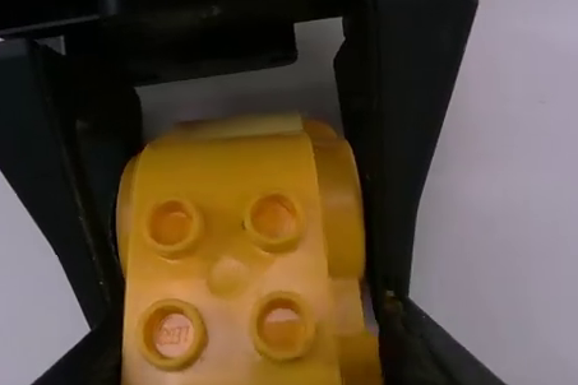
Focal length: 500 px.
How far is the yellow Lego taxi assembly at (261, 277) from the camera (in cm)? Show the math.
True size ≈ 4.1 cm
Endpoints: (124, 279), (363, 276)
Size in the image = sqrt((363 - 124)^2 + (279 - 276)^2) = 239 px
Depth = focal length * true size / size in the image = 500 * 4.1 / 239 = 8.6 cm
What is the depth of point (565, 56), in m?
0.157
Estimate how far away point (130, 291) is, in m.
0.079
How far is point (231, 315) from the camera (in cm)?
7.9
